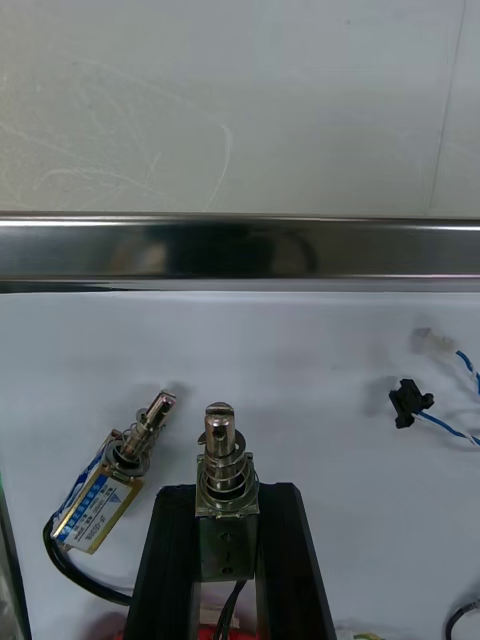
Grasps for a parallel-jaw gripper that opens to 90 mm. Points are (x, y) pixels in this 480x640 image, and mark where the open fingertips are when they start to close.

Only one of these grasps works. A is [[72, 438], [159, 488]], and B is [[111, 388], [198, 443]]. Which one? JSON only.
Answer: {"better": "A", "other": "slips"}

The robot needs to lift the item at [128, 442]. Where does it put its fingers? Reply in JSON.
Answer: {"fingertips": [[60, 430], [173, 487]]}

